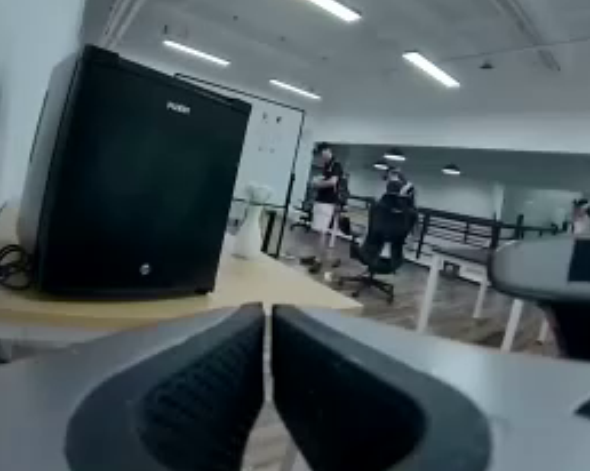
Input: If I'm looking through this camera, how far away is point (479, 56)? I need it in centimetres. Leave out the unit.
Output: 485.8
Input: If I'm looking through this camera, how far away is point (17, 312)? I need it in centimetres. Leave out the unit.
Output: 52.8
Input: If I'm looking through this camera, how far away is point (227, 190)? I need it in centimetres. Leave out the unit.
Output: 82.8
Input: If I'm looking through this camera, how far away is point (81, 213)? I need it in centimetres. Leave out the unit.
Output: 58.6
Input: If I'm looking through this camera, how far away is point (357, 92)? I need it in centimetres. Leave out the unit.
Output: 549.8
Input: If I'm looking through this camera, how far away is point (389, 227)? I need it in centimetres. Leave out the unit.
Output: 368.9
